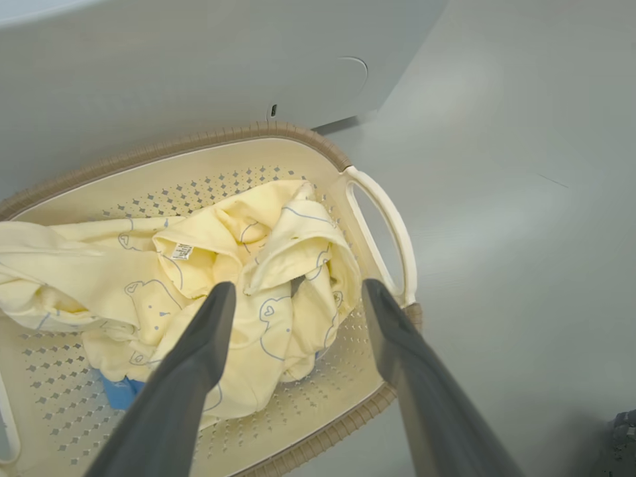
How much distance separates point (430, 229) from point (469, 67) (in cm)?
29.8

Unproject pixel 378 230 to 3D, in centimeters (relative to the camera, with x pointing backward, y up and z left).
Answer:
(-41.8, 0.9, -7.5)

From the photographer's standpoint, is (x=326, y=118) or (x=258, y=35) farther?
(x=326, y=118)

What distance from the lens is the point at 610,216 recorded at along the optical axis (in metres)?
0.535

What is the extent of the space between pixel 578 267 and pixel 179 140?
21.96 inches

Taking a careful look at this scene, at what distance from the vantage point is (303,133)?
26.1cm

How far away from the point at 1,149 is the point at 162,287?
0.151 meters

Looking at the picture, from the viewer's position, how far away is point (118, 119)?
9.28 inches

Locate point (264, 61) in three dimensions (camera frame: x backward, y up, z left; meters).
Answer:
(-0.254, 0.138, 0.042)

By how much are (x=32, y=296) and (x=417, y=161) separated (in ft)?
1.468

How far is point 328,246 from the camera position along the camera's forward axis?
10.37 inches

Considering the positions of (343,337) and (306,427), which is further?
(343,337)

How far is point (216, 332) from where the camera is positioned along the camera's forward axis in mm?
83

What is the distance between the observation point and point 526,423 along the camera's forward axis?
40.3 cm

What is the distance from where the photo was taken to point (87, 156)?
0.834 feet

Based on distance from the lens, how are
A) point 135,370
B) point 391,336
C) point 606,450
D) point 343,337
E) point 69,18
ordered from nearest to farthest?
1. point 391,336
2. point 69,18
3. point 135,370
4. point 343,337
5. point 606,450

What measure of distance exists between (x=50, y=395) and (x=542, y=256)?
588 millimetres

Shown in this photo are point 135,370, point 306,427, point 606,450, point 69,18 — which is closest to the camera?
point 69,18

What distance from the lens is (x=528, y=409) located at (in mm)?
409

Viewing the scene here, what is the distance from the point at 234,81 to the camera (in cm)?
25.9

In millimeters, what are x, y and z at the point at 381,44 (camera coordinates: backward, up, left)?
(-306, 176, -57)

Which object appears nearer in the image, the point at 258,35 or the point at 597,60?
the point at 258,35

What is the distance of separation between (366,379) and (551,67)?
0.656m
